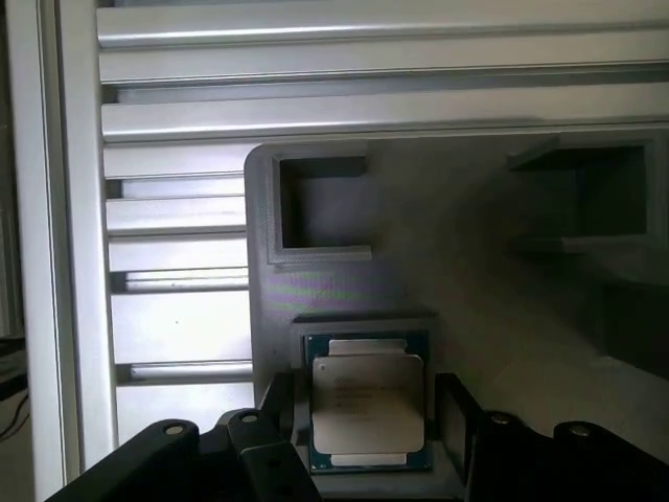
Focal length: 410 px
Guess how far point (159, 64) is from the lens. 6.7 inches.
How far away from the viewer does point (604, 391) sit? 6.6 inches.
Determine the distance from the cpu near (369, 413) to point (159, 64). 6.5 inches.
Which has the lower depth value, the cpu near (369, 413) or point (175, 362)? The cpu near (369, 413).
